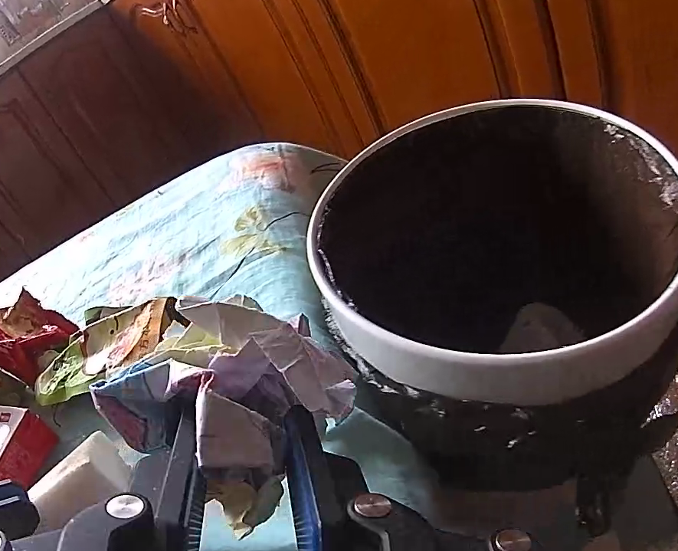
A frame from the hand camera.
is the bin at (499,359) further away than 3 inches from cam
Yes.
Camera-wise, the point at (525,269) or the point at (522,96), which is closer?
The point at (525,269).
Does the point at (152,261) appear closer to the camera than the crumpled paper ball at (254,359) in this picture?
No.
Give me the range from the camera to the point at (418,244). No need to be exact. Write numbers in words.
Twelve inches.
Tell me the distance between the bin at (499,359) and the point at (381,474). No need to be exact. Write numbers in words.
Three inches.
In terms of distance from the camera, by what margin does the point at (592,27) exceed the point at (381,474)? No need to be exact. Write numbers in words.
Ten inches.
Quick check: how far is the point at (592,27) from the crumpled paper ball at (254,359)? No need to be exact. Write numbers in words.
Twenty-two inches.
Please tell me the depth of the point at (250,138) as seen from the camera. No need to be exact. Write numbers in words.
Fifty-one inches.
